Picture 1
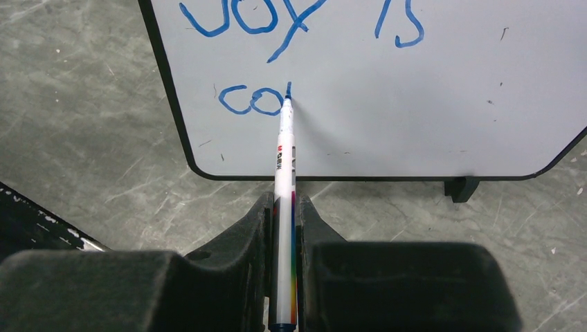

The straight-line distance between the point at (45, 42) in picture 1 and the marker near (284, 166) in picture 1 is 26.7 centimeters.
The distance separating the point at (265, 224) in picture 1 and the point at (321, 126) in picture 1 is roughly 11.5 centimeters.
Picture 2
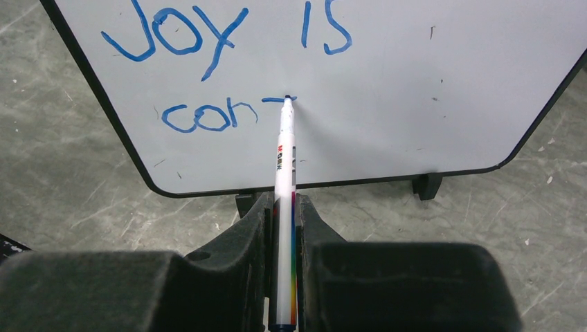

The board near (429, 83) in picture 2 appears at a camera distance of 18.6 centimeters.
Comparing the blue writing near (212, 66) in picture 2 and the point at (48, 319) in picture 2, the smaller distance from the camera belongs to the point at (48, 319) in picture 2.
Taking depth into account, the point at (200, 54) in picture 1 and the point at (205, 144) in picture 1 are 7.0 centimeters apart.
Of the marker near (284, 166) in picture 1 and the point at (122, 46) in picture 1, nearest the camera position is the marker near (284, 166) in picture 1.
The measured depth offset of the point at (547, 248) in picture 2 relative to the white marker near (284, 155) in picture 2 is 13.7 centimeters.
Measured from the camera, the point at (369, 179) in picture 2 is 25.1 centimeters away.
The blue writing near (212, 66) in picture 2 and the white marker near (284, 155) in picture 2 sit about 6.6 centimeters from each other.
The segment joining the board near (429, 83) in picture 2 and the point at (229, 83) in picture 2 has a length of 12.2 centimeters.
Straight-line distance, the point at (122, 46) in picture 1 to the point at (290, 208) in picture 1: 24.5 centimeters.
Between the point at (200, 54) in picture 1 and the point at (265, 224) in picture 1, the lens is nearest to the point at (265, 224) in picture 1.
